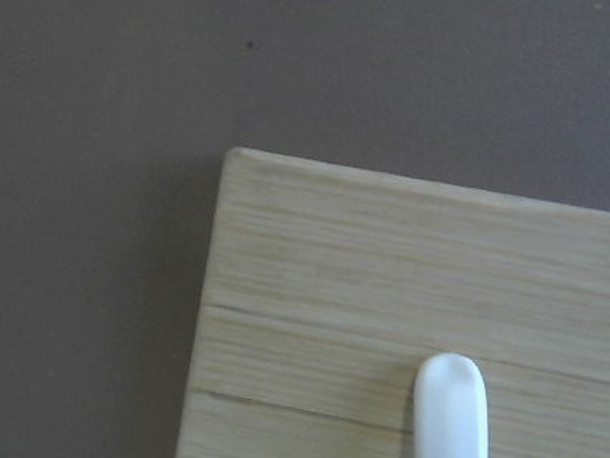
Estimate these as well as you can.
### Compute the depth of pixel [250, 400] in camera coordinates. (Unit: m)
around 0.173 m

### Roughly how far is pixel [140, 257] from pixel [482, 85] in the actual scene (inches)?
around 4.2 in

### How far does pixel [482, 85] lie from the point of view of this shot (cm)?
around 18.0 cm

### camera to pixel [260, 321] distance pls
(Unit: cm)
around 17.3 cm

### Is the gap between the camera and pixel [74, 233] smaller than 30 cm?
yep

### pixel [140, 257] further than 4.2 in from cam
yep

